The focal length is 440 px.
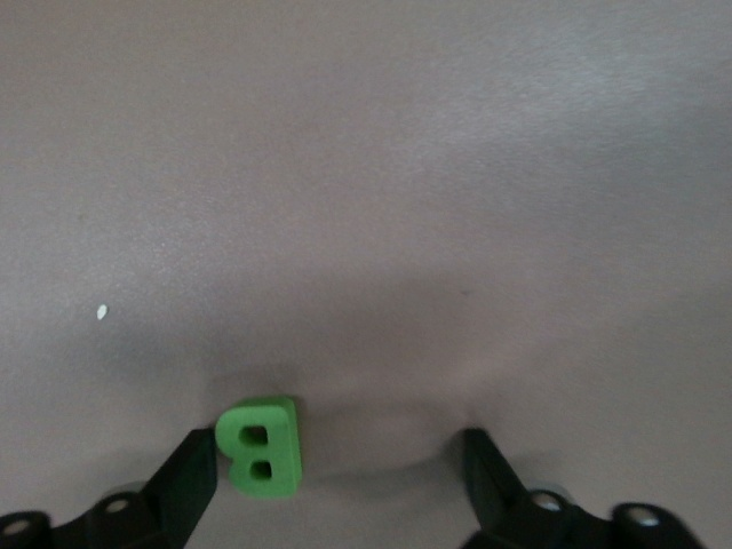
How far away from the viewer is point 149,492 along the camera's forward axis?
0.114 meters

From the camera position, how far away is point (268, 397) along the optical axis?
0.481ft

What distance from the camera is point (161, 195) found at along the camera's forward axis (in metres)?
0.143

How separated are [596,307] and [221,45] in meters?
0.142

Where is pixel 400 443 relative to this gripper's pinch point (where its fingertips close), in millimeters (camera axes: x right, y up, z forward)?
(21, 5, -18)

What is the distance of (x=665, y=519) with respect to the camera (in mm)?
95

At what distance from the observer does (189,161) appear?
0.463 ft

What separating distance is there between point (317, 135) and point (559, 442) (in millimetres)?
124

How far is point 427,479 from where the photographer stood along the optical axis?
147 mm

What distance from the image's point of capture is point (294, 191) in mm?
140

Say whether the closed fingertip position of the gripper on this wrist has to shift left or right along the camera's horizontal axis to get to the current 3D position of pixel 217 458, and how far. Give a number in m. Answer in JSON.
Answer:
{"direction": "left", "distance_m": 0.041}

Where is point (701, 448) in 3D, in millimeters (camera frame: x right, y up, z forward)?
(105, -54, 138)

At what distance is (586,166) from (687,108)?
3.2cm

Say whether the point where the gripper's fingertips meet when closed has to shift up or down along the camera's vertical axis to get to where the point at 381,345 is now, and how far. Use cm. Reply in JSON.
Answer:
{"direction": "up", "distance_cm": 3.7}

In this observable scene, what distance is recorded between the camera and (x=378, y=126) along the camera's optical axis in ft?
0.444

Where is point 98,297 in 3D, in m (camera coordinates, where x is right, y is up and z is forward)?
(-0.091, -0.007, 0.149)

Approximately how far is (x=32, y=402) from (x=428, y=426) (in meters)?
0.139

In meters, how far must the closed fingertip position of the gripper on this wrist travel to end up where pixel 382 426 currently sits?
0.026

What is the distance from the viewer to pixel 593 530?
9.9 centimetres

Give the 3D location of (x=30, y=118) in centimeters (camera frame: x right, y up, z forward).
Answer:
(-11.1, 5.2, 14.4)

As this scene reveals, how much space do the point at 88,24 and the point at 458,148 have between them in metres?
0.123

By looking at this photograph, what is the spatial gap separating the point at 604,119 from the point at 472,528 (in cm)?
13.7
